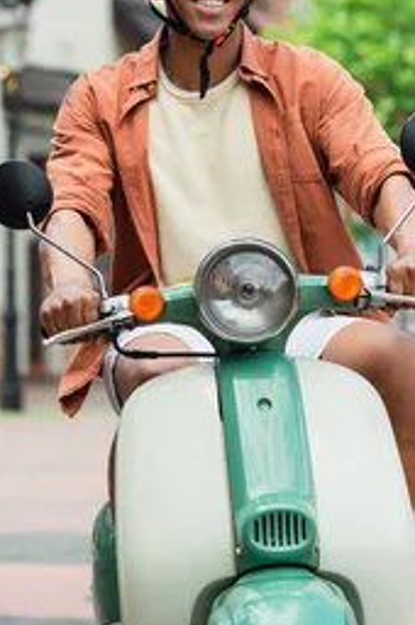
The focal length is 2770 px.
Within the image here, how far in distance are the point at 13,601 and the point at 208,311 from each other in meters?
6.17

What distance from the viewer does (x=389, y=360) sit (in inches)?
199

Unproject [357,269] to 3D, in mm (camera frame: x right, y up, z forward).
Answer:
(267, 76, 4926)

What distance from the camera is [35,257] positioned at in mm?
35615

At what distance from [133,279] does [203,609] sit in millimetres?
860

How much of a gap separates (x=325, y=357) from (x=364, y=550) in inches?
18.3

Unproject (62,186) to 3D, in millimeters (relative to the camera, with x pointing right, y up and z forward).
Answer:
(-273, 237, 5220)

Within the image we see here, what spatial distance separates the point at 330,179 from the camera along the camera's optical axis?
532 cm

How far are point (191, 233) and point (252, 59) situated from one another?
0.36 meters

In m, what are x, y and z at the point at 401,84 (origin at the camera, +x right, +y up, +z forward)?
(2.70, 3.17, 38.50)

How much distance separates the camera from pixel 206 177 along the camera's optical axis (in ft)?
17.3

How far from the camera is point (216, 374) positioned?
16.2 feet

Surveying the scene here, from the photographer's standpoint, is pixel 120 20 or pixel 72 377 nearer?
pixel 72 377

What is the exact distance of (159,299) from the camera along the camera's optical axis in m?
4.79

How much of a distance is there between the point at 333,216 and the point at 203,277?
2.04 ft

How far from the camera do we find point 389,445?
192 inches

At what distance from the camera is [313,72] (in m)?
5.32

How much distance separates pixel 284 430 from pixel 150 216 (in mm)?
681

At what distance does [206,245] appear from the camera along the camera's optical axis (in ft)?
17.2

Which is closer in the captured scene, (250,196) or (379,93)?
(250,196)

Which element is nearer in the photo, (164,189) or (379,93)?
(164,189)
